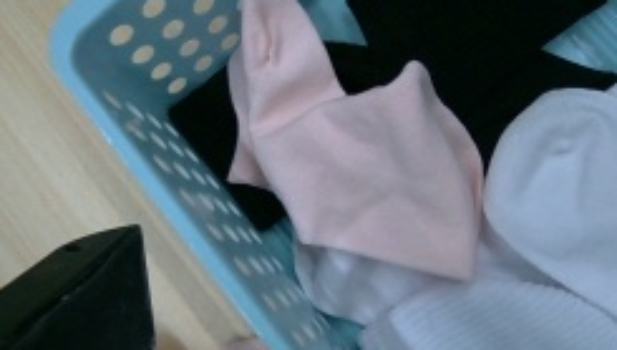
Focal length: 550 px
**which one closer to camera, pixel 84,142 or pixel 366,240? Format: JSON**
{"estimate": "pixel 366,240"}

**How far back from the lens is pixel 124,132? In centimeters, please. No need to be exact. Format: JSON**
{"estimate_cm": 18}

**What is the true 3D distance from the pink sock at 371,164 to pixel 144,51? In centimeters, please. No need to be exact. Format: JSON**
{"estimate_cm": 10}

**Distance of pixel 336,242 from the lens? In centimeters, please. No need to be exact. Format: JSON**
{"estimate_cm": 21}

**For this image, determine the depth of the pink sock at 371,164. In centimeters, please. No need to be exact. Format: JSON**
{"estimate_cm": 21}

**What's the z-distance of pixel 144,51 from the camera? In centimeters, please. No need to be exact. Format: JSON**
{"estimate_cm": 22}

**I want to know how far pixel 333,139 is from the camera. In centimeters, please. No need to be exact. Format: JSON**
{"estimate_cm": 21}

